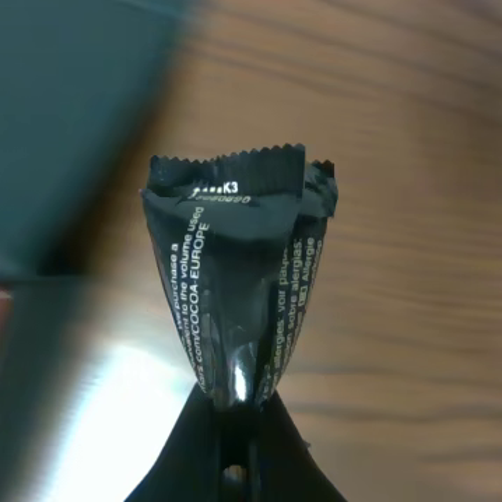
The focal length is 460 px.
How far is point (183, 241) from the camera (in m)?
0.081
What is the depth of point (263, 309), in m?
0.078
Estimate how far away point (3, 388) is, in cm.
23.2
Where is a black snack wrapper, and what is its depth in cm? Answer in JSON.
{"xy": [239, 207], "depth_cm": 8.3}
